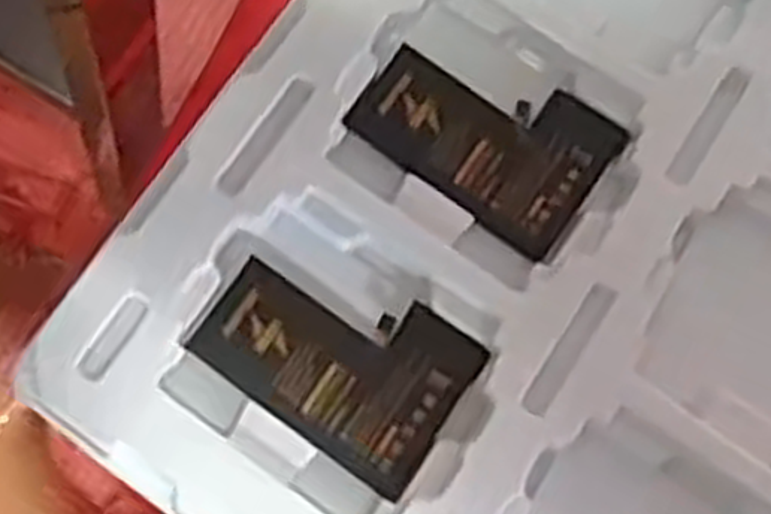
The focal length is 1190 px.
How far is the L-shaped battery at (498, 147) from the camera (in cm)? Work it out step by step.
Opposite edges: (388, 62), (583, 202)
Physical size ≈ 8.3 cm
Size in pixels = √((583 − 388)² + (202 − 62)²) = 240 px
Depth = focal length × physical size / size in pixels = 1190 × 8.3 / 240 = 41.2 cm
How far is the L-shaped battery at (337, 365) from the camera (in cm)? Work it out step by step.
Opposite edges: (229, 286), (439, 431)
Physical size ≈ 8.3 cm
Size in pixels = √((439 − 229)² + (431 − 286)²) = 255 px
Depth = focal length × physical size / size in pixels = 1190 × 8.3 / 255 = 38.7 cm
